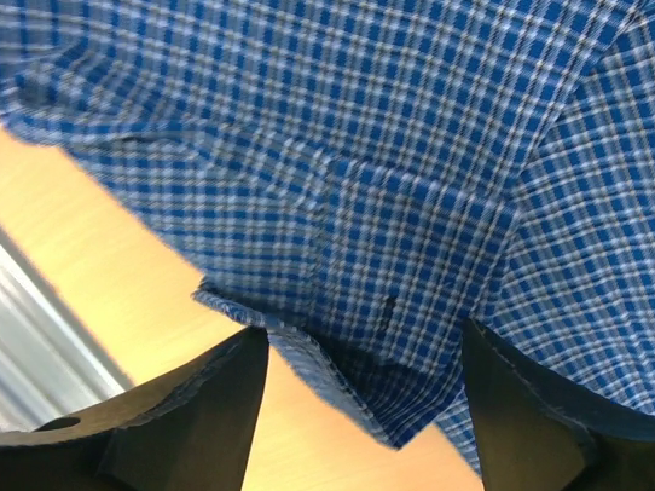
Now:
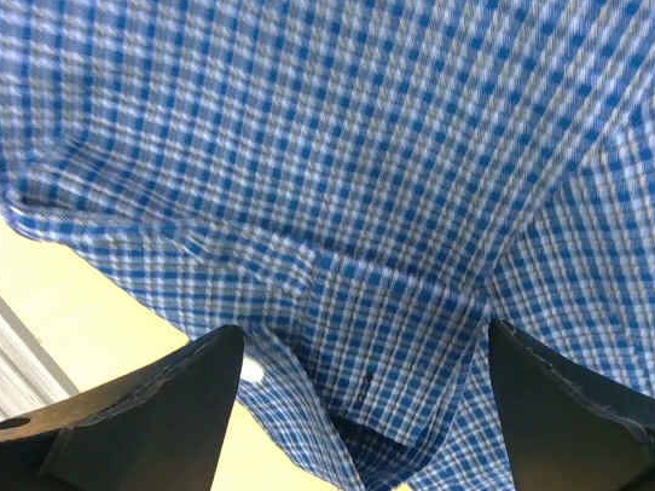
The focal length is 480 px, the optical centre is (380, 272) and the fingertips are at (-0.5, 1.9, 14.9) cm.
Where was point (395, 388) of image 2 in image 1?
[420, 313]
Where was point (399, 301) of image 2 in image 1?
[421, 210]
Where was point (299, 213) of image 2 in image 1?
[312, 123]
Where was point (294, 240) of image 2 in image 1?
[308, 145]
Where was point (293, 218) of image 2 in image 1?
[306, 128]
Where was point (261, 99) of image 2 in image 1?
out of view
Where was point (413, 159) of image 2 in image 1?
[432, 51]
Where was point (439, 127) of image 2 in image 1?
[459, 6]
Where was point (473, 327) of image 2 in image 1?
[501, 235]
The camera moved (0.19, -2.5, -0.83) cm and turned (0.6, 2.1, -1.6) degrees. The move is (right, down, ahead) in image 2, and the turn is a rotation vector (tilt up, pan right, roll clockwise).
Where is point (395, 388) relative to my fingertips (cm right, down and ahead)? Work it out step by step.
In image 1: (420, 313)
Lens distortion: small
Corrected for the turn = (420, 313) rotated by (-0.6, -2.1, 1.6) degrees = (401, 319)
Parallax in y = 319 - 388 = -69 px
Pixels from centre = 319 - 272 = 47 px
Depth = (focal length × move down - pixels from centre × move ahead) / parallax = (480 × (-2.5) - 47 × (-0.83)) / (-69) = (-1200 - (-39.01)) / (-69) = -1160.99 / (-69) = 16.8 cm
Right of the camera = (x - centre x) × depth / focal length = (395 - 380) × 16.8 / 480 = 0.5 cm
Down from the camera = (y - centre y) × depth / focal length = (388 - 272) × 16.8 / 480 = 4.1 cm
Offset = (right, down, depth) - fingertips = (0.5, 4.1, 16.8) - (-0.5, 1.9, 14.9) = (1.0, 2.2, 1.9) cm
Would the fingertips close on that exact spot? no
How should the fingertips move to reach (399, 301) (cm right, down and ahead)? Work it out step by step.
In image 1: (421, 210)
Lens distortion: small
Corrected for the turn = (421, 210) rotated by (-0.6, -2.1, 1.6) degrees = (405, 216)
Parallax in y = 216 - 301 = -85 px
Pixels from centre = 216 - 272 = -56 px
Depth = (focal length × move down - pixels from centre × move ahead) / parallax = (480 × (-2.5) - (-56) × (-0.83)) / (-85) = (-1200 - 46.48) / (-85) = -1246.48 / (-85) = 14.7 cm
Right of the camera = (x - centre x) × depth / focal length = (399 - 380) × 14.7 / 480 = 0.6 cm
Down from the camera = (y - centre y) × depth / focal length = (301 - 272) × 14.7 / 480 = 0.9 cm
Offset = (right, down, depth) - fingertips = (0.6, 0.9, 14.7) - (-0.5, 1.9, 14.9) = (1.1, -1.0, -0.2) cm
Would the fingertips close on that exact spot? maybe
